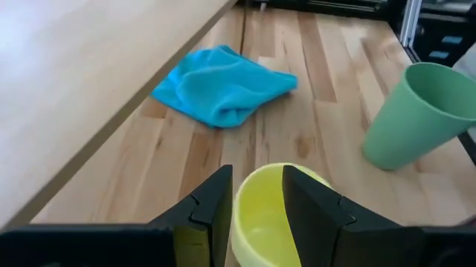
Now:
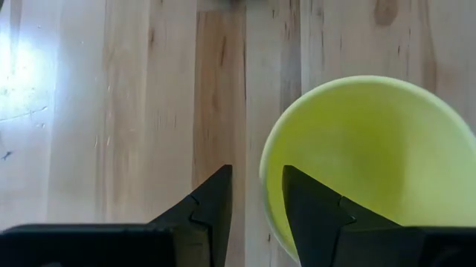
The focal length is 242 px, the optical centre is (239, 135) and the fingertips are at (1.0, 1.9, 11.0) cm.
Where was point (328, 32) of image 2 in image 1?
[271, 156]
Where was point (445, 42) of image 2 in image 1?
[335, 172]
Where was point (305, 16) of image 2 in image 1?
[258, 146]
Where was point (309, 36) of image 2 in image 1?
[261, 157]
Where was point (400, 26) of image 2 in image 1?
[311, 159]
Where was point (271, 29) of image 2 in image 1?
[238, 150]
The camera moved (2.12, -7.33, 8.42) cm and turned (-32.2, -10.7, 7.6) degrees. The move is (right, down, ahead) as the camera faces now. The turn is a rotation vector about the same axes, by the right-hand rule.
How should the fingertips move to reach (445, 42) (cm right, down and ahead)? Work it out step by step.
In image 1: (335, 172)
Lens distortion: too large to triangulate
Depth by eye ≈ 19.1 cm
Right of the camera ≈ 16.5 cm
Down from the camera ≈ -7.5 cm
From the fingertips = (right, down, depth) - fingertips = (16.5, -7.5, 19.1) - (1.0, 1.9, 11.0) = (15.5, -9.4, 8.1) cm
Between the fingers? no
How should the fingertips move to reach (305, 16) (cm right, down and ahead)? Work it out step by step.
In image 1: (258, 146)
Lens distortion: small, but there's too little parallax to triangulate reliably
Depth by eye ≈ 20.6 cm
Right of the camera ≈ 5.6 cm
Down from the camera ≈ -10.3 cm
From the fingertips = (right, down, depth) - fingertips = (5.6, -10.3, 20.6) - (1.0, 1.9, 11.0) = (4.6, -12.2, 9.6) cm
Between the fingers? no
